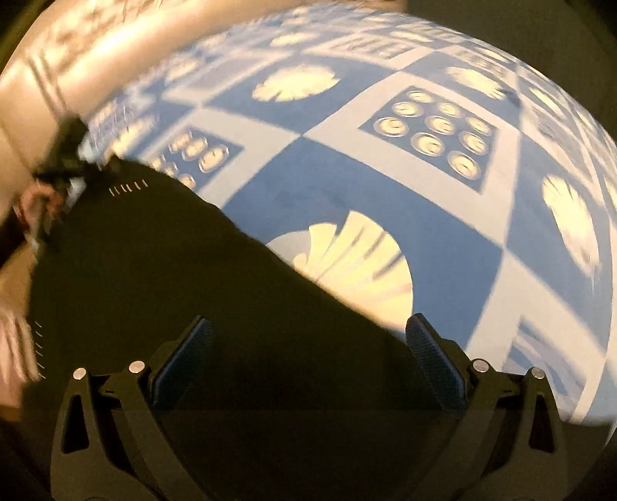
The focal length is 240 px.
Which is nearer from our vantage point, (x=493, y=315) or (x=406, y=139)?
(x=493, y=315)

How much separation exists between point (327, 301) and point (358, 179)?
10.6cm

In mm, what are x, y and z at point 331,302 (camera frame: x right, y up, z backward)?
(15, -35, -152)

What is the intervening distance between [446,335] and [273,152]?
0.714 feet

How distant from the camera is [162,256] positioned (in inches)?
6.63

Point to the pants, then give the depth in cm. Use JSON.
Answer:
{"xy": [174, 278], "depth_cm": 15.9}

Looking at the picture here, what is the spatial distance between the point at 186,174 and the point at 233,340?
0.184m

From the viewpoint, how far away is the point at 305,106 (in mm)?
252

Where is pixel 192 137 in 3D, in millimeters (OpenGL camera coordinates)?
(-152, 145, -258)

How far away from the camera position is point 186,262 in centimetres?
16.6

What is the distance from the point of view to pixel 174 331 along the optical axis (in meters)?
0.139

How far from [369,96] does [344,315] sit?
10.50 inches

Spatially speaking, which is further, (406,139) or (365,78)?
(365,78)

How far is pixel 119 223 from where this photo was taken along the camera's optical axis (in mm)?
193

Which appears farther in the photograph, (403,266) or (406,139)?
(406,139)

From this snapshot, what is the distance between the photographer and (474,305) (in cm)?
13.7

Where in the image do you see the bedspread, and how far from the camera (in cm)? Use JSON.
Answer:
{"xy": [347, 174], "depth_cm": 19.7}

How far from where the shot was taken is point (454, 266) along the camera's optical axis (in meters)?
0.152

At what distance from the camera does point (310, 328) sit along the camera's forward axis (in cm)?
14.4
